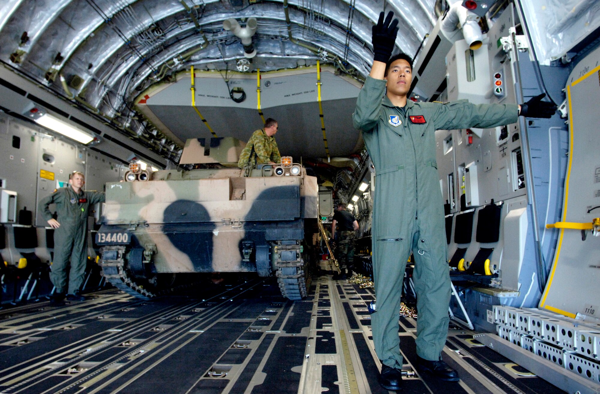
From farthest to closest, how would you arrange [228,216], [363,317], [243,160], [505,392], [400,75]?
[243,160], [228,216], [363,317], [400,75], [505,392]

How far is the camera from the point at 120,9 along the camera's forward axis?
5930mm

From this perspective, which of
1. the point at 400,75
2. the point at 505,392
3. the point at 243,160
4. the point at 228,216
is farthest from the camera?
the point at 243,160

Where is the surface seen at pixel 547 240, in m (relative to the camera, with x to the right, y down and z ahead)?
(1.82, 0.32, 2.73)

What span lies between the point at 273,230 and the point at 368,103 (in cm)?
257

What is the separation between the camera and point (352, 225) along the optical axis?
8.56 metres

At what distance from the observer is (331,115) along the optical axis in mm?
8414

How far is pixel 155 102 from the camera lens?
8.04 m

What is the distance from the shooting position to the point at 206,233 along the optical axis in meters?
4.47

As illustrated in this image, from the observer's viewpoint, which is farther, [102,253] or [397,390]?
[102,253]

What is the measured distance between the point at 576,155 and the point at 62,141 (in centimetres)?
763

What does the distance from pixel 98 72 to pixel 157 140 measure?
2.94 m

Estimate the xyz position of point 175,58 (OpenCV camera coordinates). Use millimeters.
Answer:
(-2531, -2805, 7551)

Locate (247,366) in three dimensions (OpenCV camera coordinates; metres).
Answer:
(-0.33, 1.06, 2.32)

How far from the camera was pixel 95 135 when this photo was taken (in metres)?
7.39

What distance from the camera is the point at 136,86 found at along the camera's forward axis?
7758 mm

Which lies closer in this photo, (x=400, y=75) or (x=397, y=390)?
(x=397, y=390)

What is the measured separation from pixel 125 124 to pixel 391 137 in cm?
742

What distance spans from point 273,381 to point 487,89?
311 cm

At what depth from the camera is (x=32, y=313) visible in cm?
447

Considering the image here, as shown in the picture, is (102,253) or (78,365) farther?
(102,253)

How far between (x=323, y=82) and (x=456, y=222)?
15.6 feet

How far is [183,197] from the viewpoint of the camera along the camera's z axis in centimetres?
456
